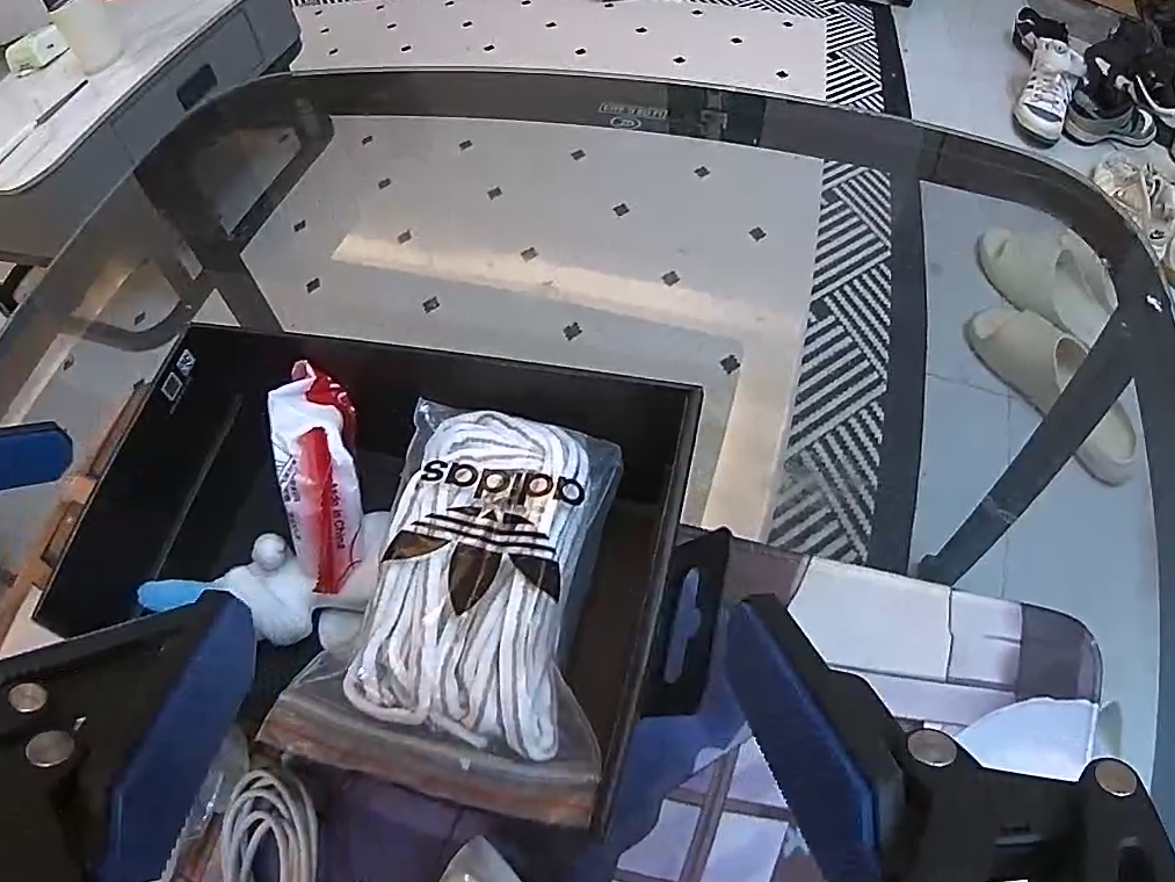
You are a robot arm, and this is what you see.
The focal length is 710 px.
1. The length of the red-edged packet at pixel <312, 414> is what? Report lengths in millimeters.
74 millimeters
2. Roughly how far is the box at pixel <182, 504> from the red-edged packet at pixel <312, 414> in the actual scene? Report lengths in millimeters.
79 millimeters
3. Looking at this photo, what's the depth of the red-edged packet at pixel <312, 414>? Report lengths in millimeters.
199 millimeters
